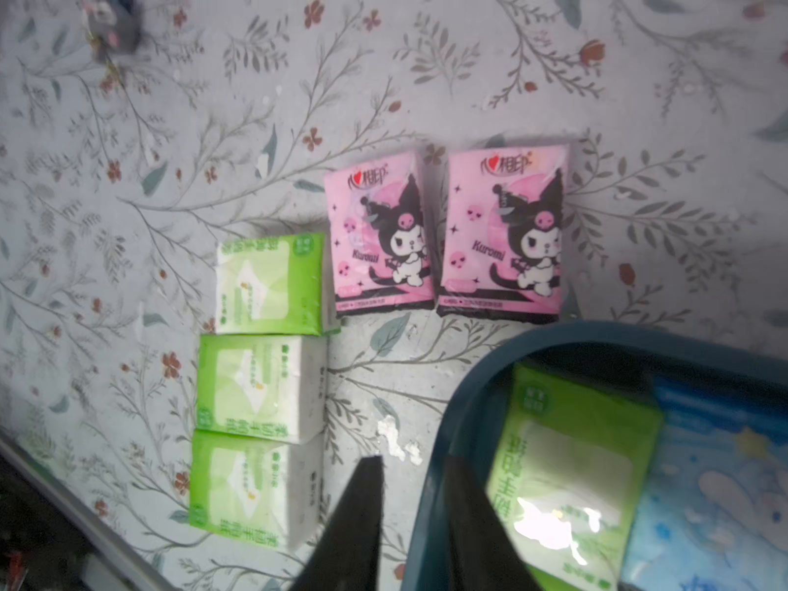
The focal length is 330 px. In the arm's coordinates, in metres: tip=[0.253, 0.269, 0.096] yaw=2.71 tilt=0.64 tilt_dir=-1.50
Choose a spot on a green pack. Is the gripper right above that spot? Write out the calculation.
Green pack: pixel (573, 461)
Where the gripper would land: (421, 468)
Offset right in the image ≈ 0.046 m
Offset up in the image ≈ -0.005 m, ignoring height (the point only appears above the landing spot because of the viewpoint)
Image right, in the arm's axes = (cos(yaw), sin(yaw)) = (cos(2.71), sin(2.71)) = (-0.908, 0.418)
Image up, in the arm's axes = (-sin(yaw), cos(yaw)) = (-0.418, -0.908)
Move = offset right × image right + offset up × image up = 0.046 × (-0.908, 0.418) + (-0.005) × (-0.418, -0.908) = (-0.040, 0.024) m
Goal = tip + move = (0.253, 0.269) + (-0.040, 0.024) = (0.213, 0.293) m
Length of the move = √((-0.040)² + 0.024²) = 0.047 m
Lined up (within 0.02 m)? 0.047 ≥ 0.02, so no
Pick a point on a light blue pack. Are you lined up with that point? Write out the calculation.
Light blue pack: pixel (741, 486)
Where the gripper would land: (421, 468)
Offset right in the image ≈ 0.096 m
Offset up in the image ≈ -0.006 m
Image right, in the arm's axes = (cos(yaw), sin(yaw)) = (cos(2.71), sin(2.71)) = (-0.908, 0.418)
Image up, in the arm's axes = (-sin(yaw), cos(yaw)) = (-0.418, -0.908)
Move = offset right × image right + offset up × image up = 0.096 × (-0.908, 0.418) + (-0.006) × (-0.418, -0.908) = (-0.085, 0.046) m
Goal = tip + move = (0.253, 0.269) + (-0.085, 0.046) = (0.168, 0.315) m
Length of the move = √((-0.085)² + 0.046²) = 0.097 m
Lined up (within 0.02 m)? 0.097 ≥ 0.02, so no
